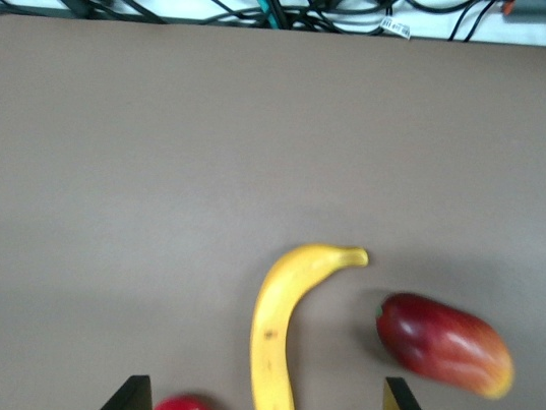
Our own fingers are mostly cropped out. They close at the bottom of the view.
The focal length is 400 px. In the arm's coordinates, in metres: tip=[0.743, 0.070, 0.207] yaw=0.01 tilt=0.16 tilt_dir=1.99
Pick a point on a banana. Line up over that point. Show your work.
Banana: at (310, 264)
Going straight down, the gripper lands at: (296, 327)
Error right in the image: about 0.015 m
Error up in the image: about 0.060 m
Image right, in the arm's axes = (cos(yaw), sin(yaw)) = (cos(0.01), sin(0.01)) = (1.000, 0.010)
Image up, in the arm's axes = (-sin(yaw), cos(yaw)) = (-0.010, 1.000)
Move = error right * image right + error up * image up = 0.015 * (1.000, 0.010) + 0.060 * (-0.010, 1.000) = (0.014, 0.060) m
Goal = tip + move = (0.743, 0.070) + (0.014, 0.060) = (0.757, 0.130) m
Distance to move = sqrt(0.014^2 + 0.060^2) = 0.062 m
Lined up before the move (within 0.02 m)? 0.062 >= 0.02, so no
